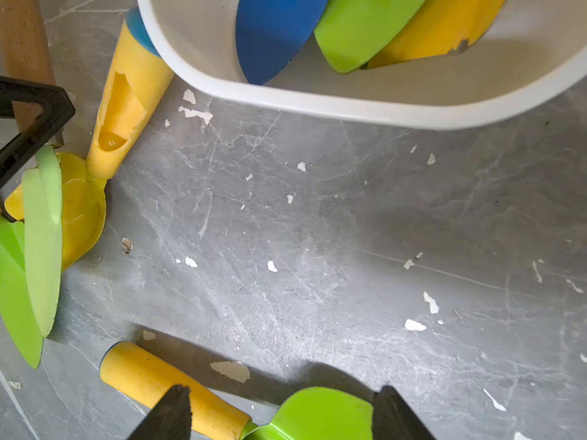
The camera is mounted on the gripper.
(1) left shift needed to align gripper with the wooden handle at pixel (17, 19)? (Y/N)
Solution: Y.
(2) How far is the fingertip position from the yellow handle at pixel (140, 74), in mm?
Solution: Looks like 137 mm.
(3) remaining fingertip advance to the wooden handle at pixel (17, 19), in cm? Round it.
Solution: 14 cm from the fingertips.
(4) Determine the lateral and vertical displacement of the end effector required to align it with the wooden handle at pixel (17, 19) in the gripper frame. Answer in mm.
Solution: It's 140 mm left and 101 mm up.
